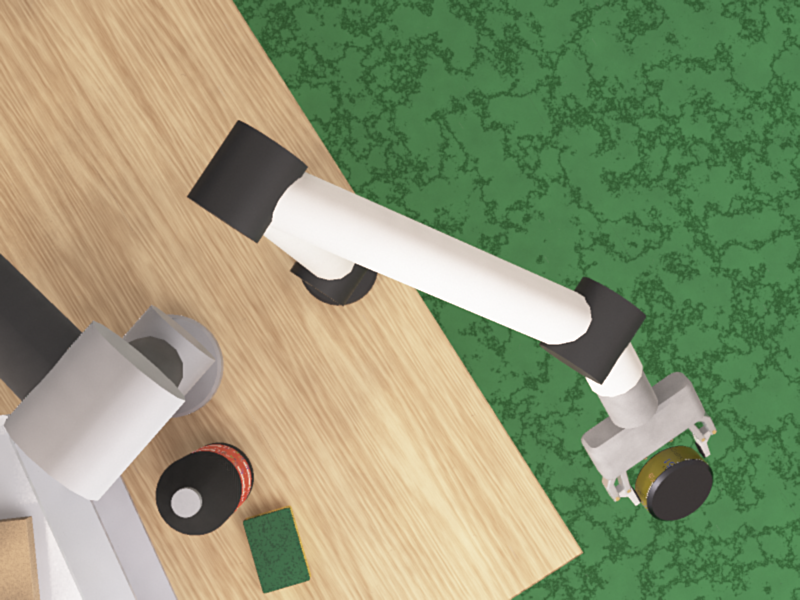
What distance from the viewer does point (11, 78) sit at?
1838 mm

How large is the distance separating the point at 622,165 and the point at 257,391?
119.0 centimetres

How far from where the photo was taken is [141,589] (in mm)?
1806

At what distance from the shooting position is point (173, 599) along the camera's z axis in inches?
71.11

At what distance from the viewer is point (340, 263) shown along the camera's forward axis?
1.606m

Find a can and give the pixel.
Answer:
(674,483)

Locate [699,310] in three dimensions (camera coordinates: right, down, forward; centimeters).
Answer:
(57.4, 2.0, 277.1)

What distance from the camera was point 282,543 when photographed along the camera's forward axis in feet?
5.878

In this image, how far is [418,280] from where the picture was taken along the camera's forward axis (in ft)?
4.440

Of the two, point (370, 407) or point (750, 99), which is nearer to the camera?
point (370, 407)

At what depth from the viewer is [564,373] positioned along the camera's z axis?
276.4 centimetres

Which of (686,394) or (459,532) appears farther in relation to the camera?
(459,532)

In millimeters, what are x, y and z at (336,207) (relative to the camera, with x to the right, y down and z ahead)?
(-57, -83, 1299)

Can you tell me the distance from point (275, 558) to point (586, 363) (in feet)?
1.846

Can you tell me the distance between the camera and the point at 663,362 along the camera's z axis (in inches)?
108.92

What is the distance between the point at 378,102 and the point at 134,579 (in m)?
1.249

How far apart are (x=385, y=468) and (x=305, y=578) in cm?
16.9

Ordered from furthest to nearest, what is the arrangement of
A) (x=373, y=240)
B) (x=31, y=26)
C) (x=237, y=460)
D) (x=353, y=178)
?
(x=353, y=178), (x=31, y=26), (x=237, y=460), (x=373, y=240)
